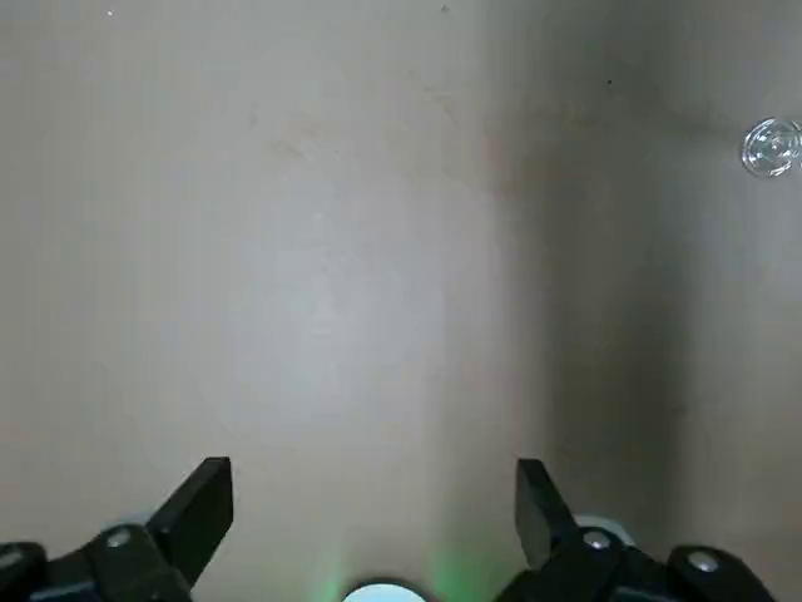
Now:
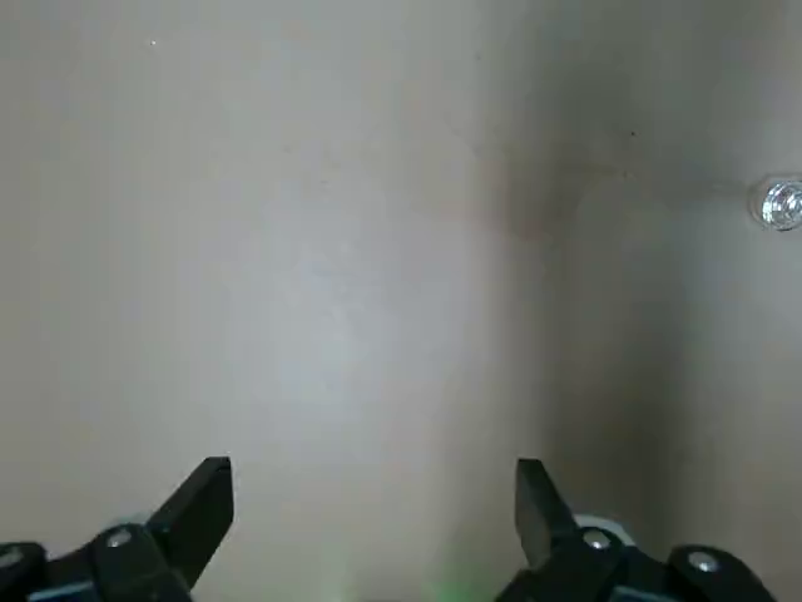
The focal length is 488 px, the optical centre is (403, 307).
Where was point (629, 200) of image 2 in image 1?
[610, 152]
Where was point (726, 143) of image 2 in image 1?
[709, 87]
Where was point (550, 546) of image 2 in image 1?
on the gripper
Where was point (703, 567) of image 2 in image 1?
on the gripper
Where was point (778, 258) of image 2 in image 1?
[768, 206]
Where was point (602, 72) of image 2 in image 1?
[575, 18]
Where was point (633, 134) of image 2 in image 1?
[611, 83]
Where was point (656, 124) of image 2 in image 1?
[634, 71]
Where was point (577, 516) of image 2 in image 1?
on the gripper
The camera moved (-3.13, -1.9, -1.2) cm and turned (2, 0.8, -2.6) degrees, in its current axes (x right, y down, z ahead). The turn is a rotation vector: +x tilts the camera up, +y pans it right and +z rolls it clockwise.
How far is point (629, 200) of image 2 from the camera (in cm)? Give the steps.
Same point in image 1: (610, 152)
Lens distortion: small
Corrected for the turn = (610, 152) rotated by (-2, -0.8, 2.6) degrees = (606, 181)
Parallax in x = 606 - 629 = -23 px
Pixels from centre = 606 - 403 = 203 px
Depth = (focal length × move right - pixels from centre × move ahead) / parallax = (488 × (-3.13) - 203 × (-1.2)) / (-23) = (-1527.44 - (-243.6)) / (-23) = -1283.84 / (-23) = 55.8 cm
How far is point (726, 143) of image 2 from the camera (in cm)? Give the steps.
Same point in image 1: (709, 87)
Lens distortion: small
Corrected for the turn = (709, 87) rotated by (-2, -0.8, 2.6) degrees = (704, 123)
Parallax in x = 704 - 726 = -22 px
Pixels from centre = 704 - 403 = 301 px
Depth = (focal length × move right - pixels from centre × move ahead) / parallax = (488 × (-3.13) - 301 × (-1.2)) / (-22) = (-1527.44 - (-361.2)) / (-22) = -1166.24 / (-22) = 53.0 cm
